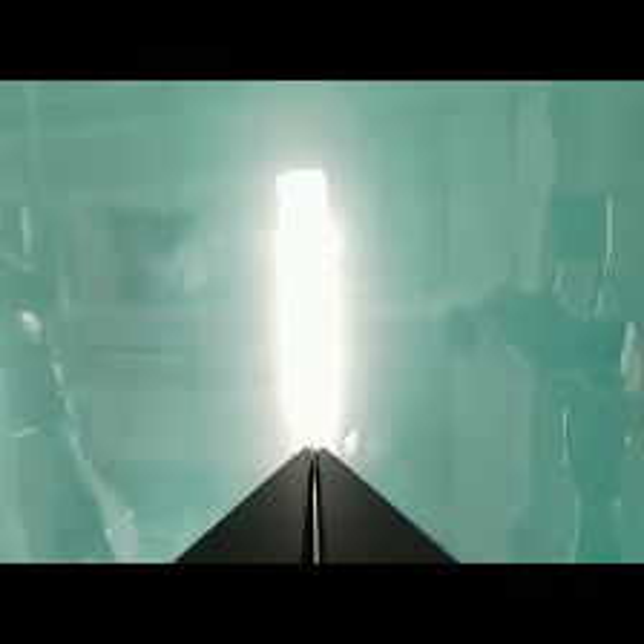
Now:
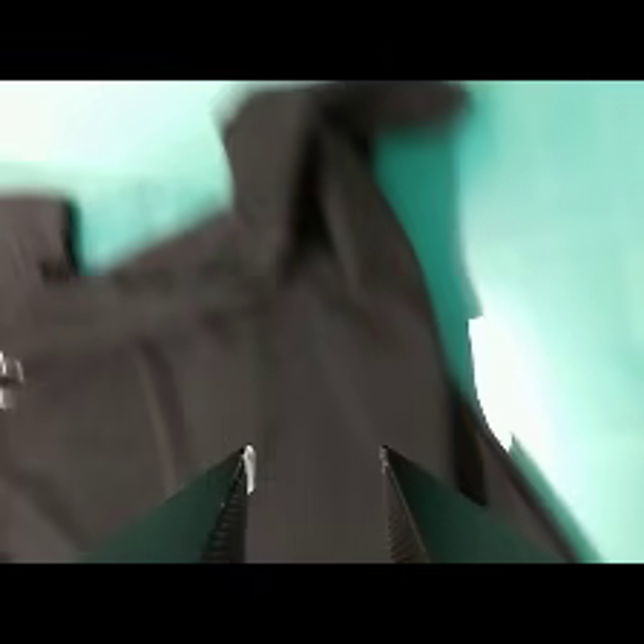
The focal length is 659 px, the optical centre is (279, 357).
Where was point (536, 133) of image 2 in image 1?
out of view
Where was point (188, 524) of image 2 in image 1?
on the gripper
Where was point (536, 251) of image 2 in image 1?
out of view
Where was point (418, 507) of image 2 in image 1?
on the gripper
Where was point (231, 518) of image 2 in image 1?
on the gripper
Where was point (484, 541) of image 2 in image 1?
on the gripper
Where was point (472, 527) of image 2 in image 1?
on the gripper
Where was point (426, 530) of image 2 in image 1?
on the gripper
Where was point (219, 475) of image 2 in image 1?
on the gripper
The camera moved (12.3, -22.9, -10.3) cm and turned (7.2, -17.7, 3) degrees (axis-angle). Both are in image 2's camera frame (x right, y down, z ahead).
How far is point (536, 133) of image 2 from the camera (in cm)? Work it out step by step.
Match in image 1: out of view, so can't triangulate
Depth ~ 29.8 cm
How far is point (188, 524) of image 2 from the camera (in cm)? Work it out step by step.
Match in image 1: it moves with the camera, so can't triangulate
Depth ~ 14.5 cm
